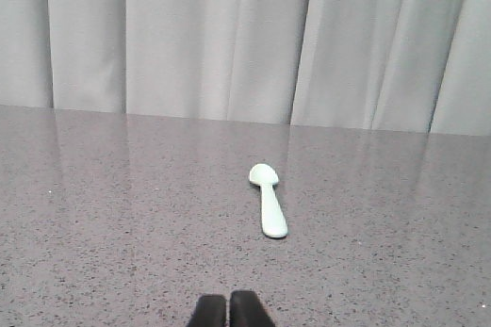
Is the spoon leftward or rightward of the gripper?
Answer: right
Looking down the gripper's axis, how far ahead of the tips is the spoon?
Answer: 38.7 cm
